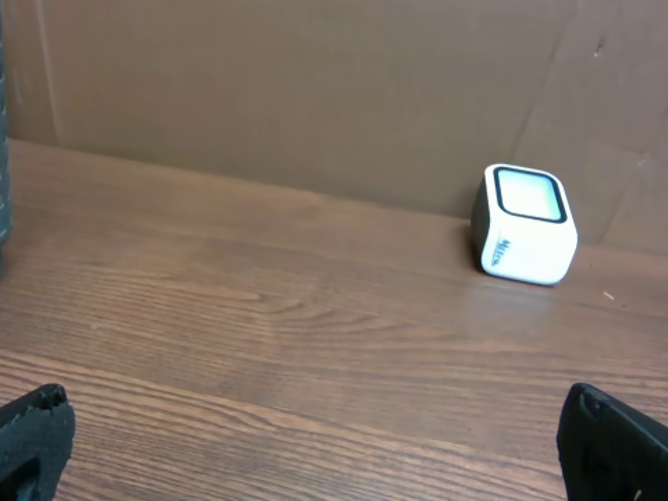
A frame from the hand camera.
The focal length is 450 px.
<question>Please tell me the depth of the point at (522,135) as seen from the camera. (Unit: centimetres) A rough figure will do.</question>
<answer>57 cm</answer>
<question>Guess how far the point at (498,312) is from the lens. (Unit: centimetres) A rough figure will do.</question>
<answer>44 cm</answer>
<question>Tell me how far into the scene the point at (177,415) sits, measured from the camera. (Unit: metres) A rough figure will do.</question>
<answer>0.28 m</answer>
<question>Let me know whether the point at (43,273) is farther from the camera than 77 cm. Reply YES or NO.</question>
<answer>NO</answer>
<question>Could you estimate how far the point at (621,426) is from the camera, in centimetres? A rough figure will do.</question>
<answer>8 cm</answer>
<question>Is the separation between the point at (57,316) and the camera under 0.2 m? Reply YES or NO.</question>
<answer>NO</answer>
